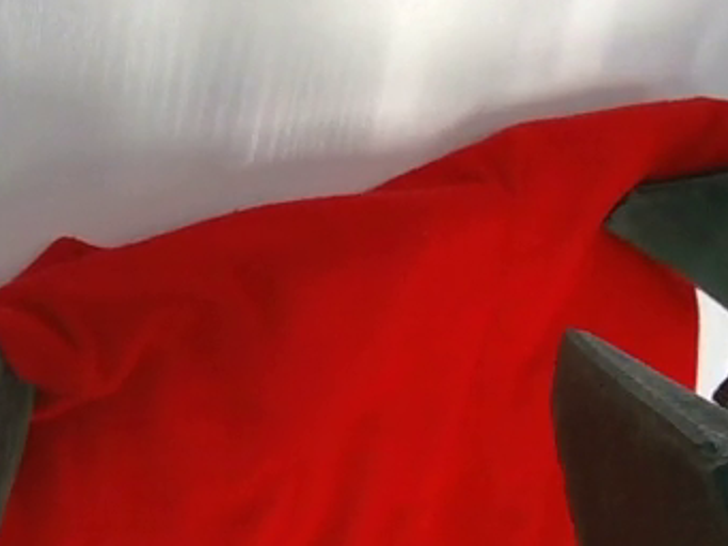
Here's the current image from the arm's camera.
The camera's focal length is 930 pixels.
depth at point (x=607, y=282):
0.270 meters.
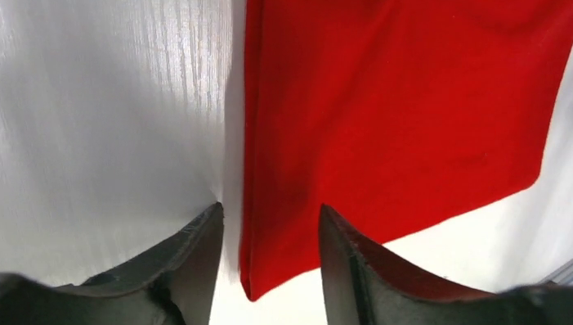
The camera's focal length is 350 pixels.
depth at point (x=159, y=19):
0.109 meters.
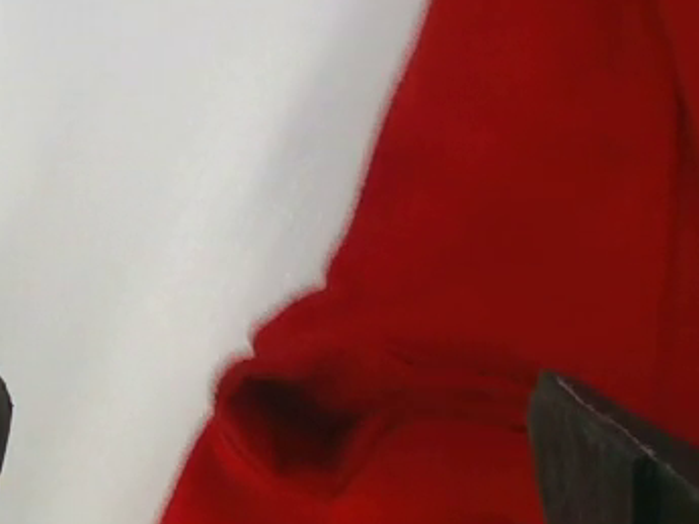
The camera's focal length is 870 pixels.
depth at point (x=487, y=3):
0.188 meters.
